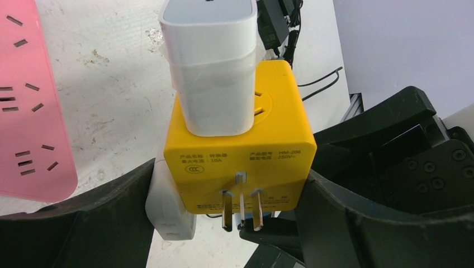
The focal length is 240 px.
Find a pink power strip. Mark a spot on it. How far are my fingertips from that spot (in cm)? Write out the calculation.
Where the fingertips would meet: pixel (227, 164), depth ≈ 14.9 cm
Pink power strip: pixel (38, 175), depth ≈ 16.3 cm
Forward = object depth − fingertip depth = 16.3 − 14.9 = 1.4 cm
Right of the fingertips ≈ -12.9 cm
Down from the fingertips ≈ 0.9 cm
Total distance = √(forward² + right² + down²) = √(1.4² + (-12.9)² + 0.9²) = 13.0 cm
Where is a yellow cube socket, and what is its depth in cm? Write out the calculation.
Pixel: (254, 163)
Edges: (170, 169), (309, 125)
Span in pixels = √((309 − 170)² + (169 − 125)²) = 146 px
Physical span ≈ 5.9 cm
Depth = focal length × physical span ÷ span in pixels = 240 × 5.9 ÷ 146 = 9.7 cm
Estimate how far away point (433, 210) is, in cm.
13.0
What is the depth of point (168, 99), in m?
0.271
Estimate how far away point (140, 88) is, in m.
0.247
